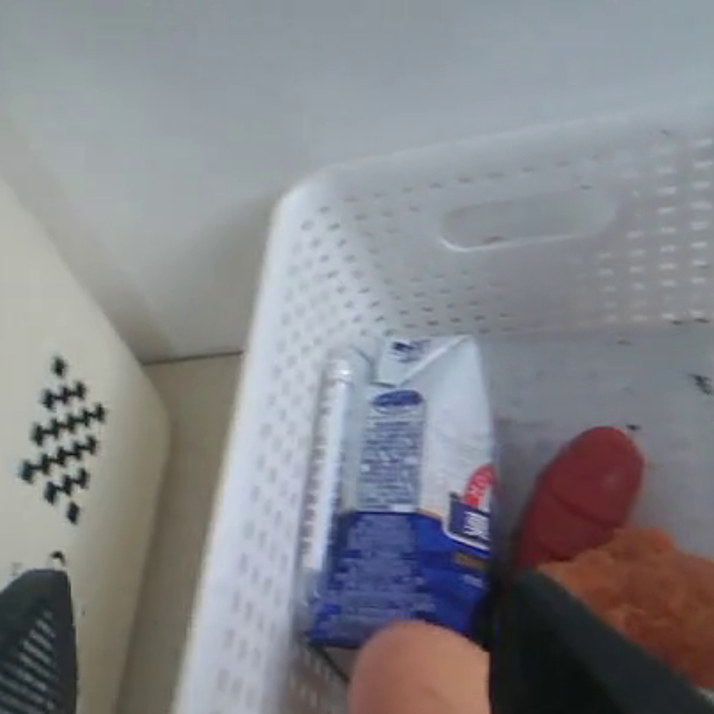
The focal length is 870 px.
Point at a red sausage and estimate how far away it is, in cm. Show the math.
Location: (576, 498)
Edges: (535, 482), (628, 521)
Apparent size = √((628 − 535)² + (521 − 482)²) = 101 px
Real size ≈ 2.8 cm
Depth = focal length × real size ÷ apparent size = 870 × 2.8 ÷ 101 = 24.1 cm
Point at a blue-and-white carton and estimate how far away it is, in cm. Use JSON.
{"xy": [399, 514], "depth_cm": 24.8}
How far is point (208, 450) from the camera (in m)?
0.354
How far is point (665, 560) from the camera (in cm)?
23.0
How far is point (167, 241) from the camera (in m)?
0.326
